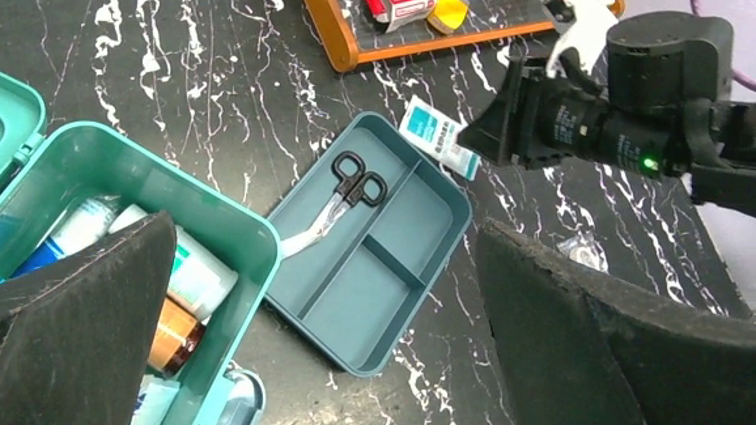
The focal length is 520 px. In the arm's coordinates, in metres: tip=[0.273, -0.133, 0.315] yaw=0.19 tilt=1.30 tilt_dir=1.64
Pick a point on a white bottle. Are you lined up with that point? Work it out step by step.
White bottle: at (202, 281)
Where the gripper would land, going straight down: (179, 316)
Offset right in the picture ≈ 0.013 m
Offset up in the picture ≈ 0.025 m
Picture right, in the arm's axes = (cos(yaw), sin(yaw)) = (cos(0.19), sin(0.19)) = (0.982, 0.189)
Picture up, in the arm's axes = (-sin(yaw), cos(yaw)) = (-0.189, 0.982)
Move = offset right × picture right + offset up × picture up = 0.013 × (0.982, 0.189) + 0.025 × (-0.189, 0.982) = (0.008, 0.027) m
Target = tip + move = (0.273, -0.133) + (0.008, 0.027) = (0.281, -0.106) m
Length of the move = √(0.008² + 0.027²) = 0.028 m
Lined up (within 0.02 m)? 0.028 ≥ 0.02, so no
